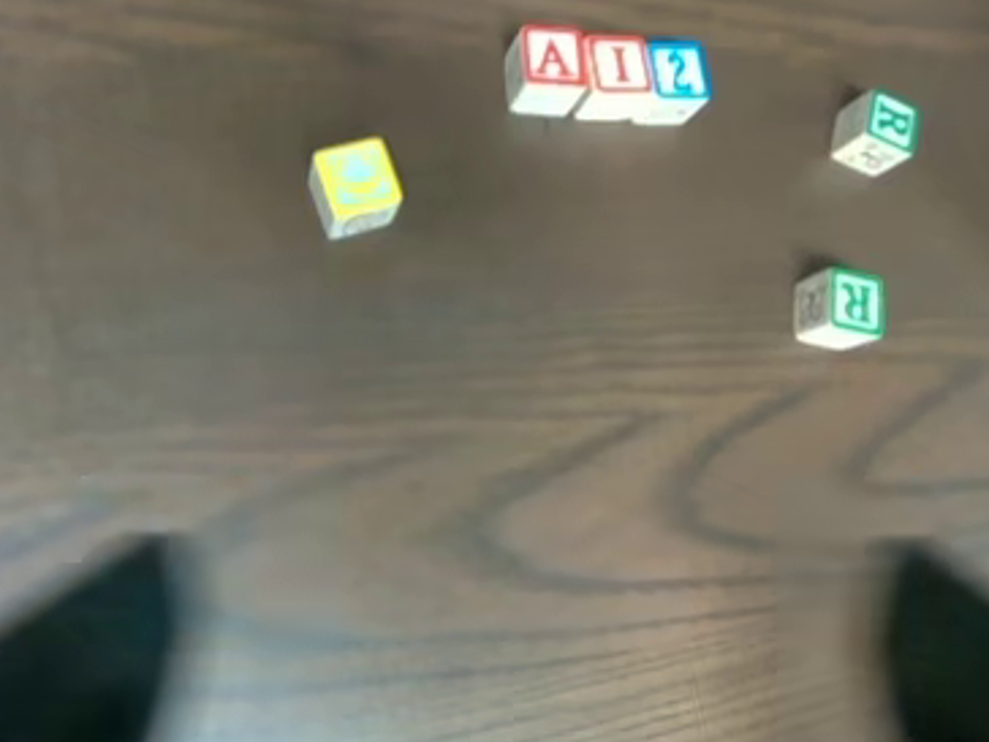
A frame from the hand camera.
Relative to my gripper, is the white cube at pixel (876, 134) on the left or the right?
right
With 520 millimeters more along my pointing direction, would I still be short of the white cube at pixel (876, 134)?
nope
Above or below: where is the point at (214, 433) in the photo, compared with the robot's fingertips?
above
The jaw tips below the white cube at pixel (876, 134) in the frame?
yep
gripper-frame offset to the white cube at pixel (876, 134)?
right: 179 millimeters, down: 63 millimeters, forward: 361 millimeters
